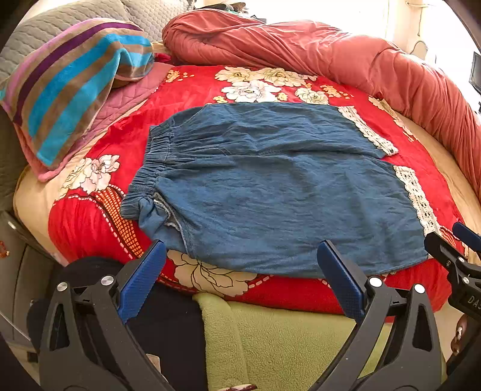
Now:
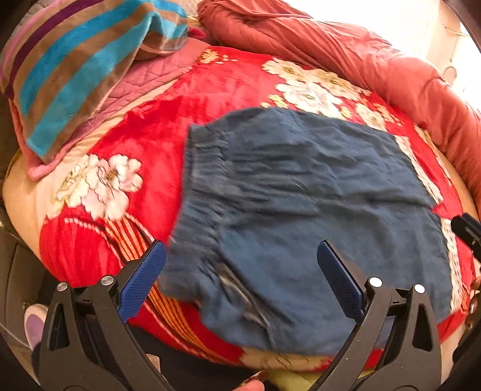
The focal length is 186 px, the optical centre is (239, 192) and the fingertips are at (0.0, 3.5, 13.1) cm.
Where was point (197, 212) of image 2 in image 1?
[147, 170]
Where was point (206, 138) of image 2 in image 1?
[160, 132]
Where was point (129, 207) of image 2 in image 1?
[111, 180]
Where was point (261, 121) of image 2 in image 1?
[199, 115]
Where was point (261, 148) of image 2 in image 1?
[195, 131]
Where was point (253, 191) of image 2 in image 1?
[186, 156]
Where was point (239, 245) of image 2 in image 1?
[170, 185]
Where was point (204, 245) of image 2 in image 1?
[147, 185]
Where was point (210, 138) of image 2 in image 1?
[163, 132]
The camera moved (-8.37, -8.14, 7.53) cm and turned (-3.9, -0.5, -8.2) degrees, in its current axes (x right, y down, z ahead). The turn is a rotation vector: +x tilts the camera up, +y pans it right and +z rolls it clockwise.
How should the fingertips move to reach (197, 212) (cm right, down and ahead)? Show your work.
Same point in image 1: (147, 170)
Lens distortion: too large to triangulate
Estimated depth ≈ 16.0 cm
Right of the camera = (x − centre x) × depth ÷ focal length = (197 − 239) × 16.0 ÷ 186 = -3.6 cm
Down from the camera = (y − centre y) × depth ÷ focal length = (212 − 192) × 16.0 ÷ 186 = 1.7 cm
From the fingertips = (right, down, depth) − fingertips = (-3.6, 1.7, 16.0) − (0.0, 3.5, 13.1) = (-3.6, -1.8, 2.9) cm
Would closing now pinch that exact spot? no
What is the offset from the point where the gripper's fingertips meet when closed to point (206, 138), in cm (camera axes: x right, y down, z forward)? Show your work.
Same point in image 1: (160, 132)
Lens distortion: too large to triangulate
Estimated depth ≈ 22.3 cm
Right of the camera ≈ -4.1 cm
Down from the camera ≈ -6.7 cm
From the fingertips = (right, down, depth) − fingertips = (-4.1, -6.7, 22.3) − (0.0, 3.5, 13.1) = (-4.1, -10.2, 9.2) cm
Would closing now pinch that exact spot? no
